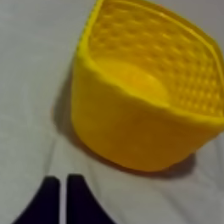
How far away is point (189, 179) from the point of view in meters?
0.388

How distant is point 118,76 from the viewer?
471 mm

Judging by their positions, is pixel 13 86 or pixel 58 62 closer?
pixel 13 86

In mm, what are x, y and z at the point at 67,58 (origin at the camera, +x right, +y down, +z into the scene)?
(-62, -76, 460)

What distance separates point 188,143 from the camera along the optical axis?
1.055ft

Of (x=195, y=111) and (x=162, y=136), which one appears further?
(x=195, y=111)

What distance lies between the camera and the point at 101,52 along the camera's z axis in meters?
0.471

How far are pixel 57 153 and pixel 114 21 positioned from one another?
0.679 feet

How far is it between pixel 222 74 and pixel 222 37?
317 mm

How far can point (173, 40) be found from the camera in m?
0.467

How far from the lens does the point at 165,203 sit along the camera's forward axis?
0.349m

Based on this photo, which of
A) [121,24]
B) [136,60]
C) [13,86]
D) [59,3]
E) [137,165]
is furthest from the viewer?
[59,3]

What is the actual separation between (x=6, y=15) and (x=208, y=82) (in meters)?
0.316

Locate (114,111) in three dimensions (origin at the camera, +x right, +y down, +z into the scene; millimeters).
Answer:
(3, 0, 296)

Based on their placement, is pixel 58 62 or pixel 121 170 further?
pixel 58 62

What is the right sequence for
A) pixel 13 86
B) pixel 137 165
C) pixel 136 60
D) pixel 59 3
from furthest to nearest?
pixel 59 3 > pixel 136 60 > pixel 13 86 > pixel 137 165

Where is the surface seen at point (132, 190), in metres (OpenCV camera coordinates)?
(0.023, 0.083, 0.345)

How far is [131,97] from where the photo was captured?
10.89 inches

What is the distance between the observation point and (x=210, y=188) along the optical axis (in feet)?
1.284

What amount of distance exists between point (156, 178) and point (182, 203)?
0.041m

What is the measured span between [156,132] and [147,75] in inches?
8.08

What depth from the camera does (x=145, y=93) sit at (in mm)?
471

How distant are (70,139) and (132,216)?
10.8cm
